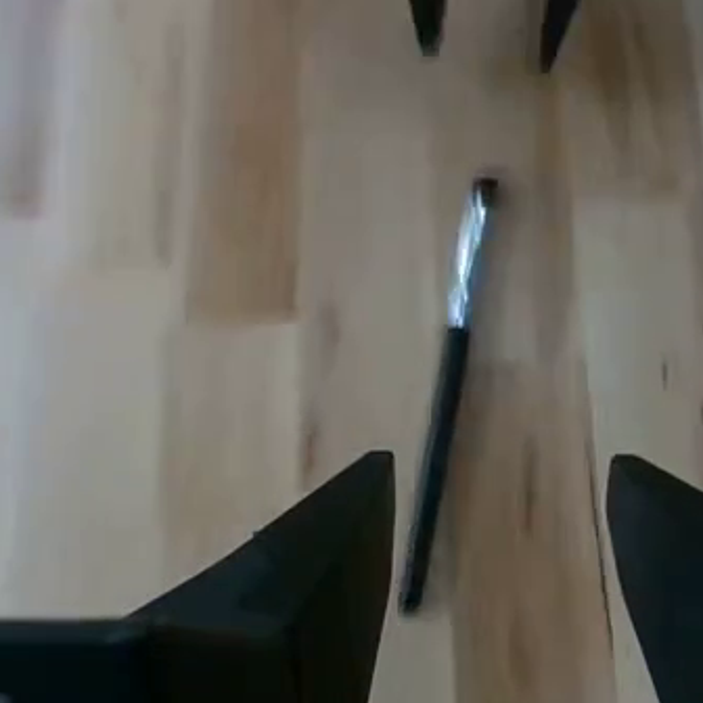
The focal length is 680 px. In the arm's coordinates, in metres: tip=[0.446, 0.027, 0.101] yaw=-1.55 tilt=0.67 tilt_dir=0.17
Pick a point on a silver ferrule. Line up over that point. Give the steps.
Silver ferrule: pixel (473, 231)
Going straight down, the gripper lands at: (525, 531)
Gap right in the picture ≈ -0.013 m
Gap up in the picture ≈ 0.091 m
Picture right, in the arm's axes = (cos(yaw), sin(yaw)) = (cos(-1.55), sin(-1.55)) = (0.021, -1.000)
Picture up, in the arm's axes = (-sin(yaw), cos(yaw)) = (1.000, 0.021)
Move = gap right × picture right + gap up × picture up = -0.013 × (0.021, -1.000) + 0.091 × (1.000, 0.021) = (0.091, 0.015) m
New position = tip + move = (0.446, 0.027) + (0.091, 0.015) = (0.537, 0.042) m
Length of the move = √(0.091² + 0.015²) = 0.092 m
Lined up before the move (within 0.02 m)? 0.092 ≥ 0.02, so no
